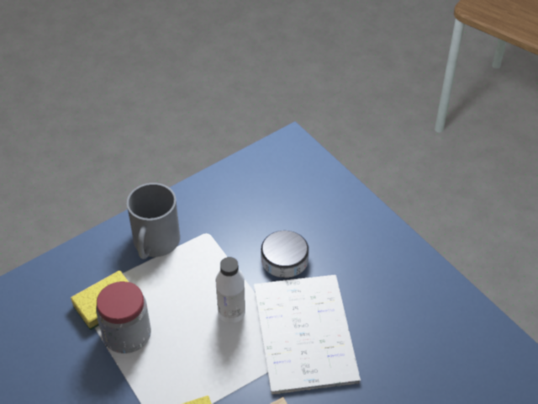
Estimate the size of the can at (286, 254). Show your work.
True size ≈ 8.2 cm
Opposite edges: (261, 254), (308, 254)
Size in pixels = 308 - 261 = 47 px
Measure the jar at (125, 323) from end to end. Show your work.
True size ≈ 12.0 cm
Opposite edges: (115, 282), (132, 352)
Size in pixels = sqrt((132 - 115)^2 + (352 - 282)^2) = 72 px
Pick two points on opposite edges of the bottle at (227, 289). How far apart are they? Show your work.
True size ≈ 4.5 cm
Opposite edges: (216, 290), (244, 289)
Size in pixels = sqrt((244 - 216)^2 + (290 - 289)^2) = 28 px
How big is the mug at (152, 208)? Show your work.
True size ≈ 13.2 cm
Opposite edges: (148, 183), (160, 256)
Size in pixels = sqrt((160 - 148)^2 + (256 - 183)^2) = 74 px
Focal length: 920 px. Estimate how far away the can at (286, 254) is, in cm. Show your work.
Depth = focal length * true size / size in pixels = 920 * 8.2 / 47 = 160.5 cm
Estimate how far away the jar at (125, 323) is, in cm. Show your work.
Depth = focal length * true size / size in pixels = 920 * 12.0 / 72 = 153.3 cm
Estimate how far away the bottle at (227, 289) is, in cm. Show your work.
Depth = focal length * true size / size in pixels = 920 * 4.5 / 28 = 147.9 cm
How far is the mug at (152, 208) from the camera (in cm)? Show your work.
Depth = focal length * true size / size in pixels = 920 * 13.2 / 74 = 164.1 cm
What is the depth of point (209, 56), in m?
3.114
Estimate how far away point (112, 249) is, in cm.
165.3
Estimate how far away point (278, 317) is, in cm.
154.4
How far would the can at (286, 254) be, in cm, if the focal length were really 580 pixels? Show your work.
Depth = focal length * true size / size in pixels = 580 * 8.2 / 47 = 101.2 cm
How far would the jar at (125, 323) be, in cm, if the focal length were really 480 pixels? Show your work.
Depth = focal length * true size / size in pixels = 480 * 12.0 / 72 = 80.0 cm
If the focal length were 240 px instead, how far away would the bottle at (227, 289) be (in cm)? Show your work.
Depth = focal length * true size / size in pixels = 240 * 4.5 / 28 = 38.6 cm
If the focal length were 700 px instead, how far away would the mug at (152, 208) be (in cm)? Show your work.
Depth = focal length * true size / size in pixels = 700 * 13.2 / 74 = 124.9 cm
